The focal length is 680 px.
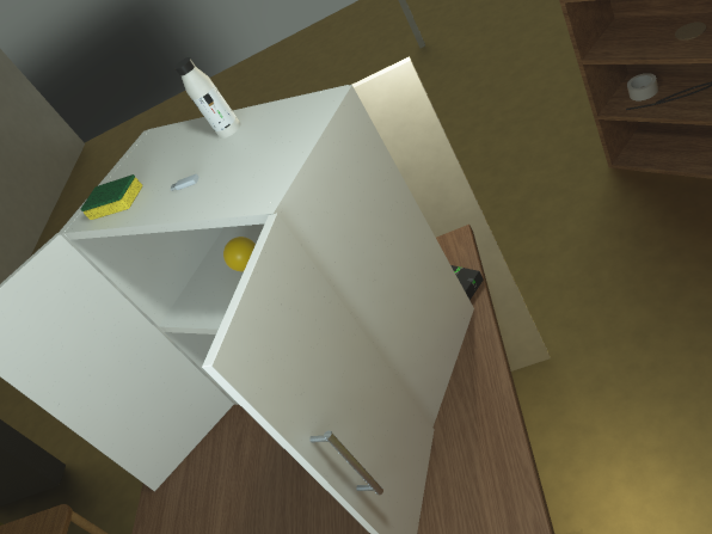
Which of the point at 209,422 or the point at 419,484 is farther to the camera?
the point at 209,422

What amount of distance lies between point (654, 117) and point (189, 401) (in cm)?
194.9

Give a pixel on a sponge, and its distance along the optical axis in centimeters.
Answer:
[111,197], 109.4 centimeters

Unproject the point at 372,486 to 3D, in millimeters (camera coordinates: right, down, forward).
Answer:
(21, 298, 919)

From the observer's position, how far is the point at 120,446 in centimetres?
133.7

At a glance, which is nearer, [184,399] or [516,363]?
[184,399]

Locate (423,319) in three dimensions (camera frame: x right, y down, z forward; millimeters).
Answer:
(118, 92, 1192)

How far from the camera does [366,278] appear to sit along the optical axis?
104.9cm

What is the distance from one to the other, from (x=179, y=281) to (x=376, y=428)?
55.6cm

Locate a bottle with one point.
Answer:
(208, 98)

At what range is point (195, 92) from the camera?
41.71 inches

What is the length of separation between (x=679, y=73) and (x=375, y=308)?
6.757 feet

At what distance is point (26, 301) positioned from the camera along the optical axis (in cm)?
115.4

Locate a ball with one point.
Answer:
[238,252]

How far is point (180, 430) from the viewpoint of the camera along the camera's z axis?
1.417 m

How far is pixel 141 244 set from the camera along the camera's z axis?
1287mm

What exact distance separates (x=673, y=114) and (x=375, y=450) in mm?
1975

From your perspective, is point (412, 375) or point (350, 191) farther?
point (412, 375)

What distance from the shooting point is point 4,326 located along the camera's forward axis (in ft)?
3.745

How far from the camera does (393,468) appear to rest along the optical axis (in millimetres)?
1047
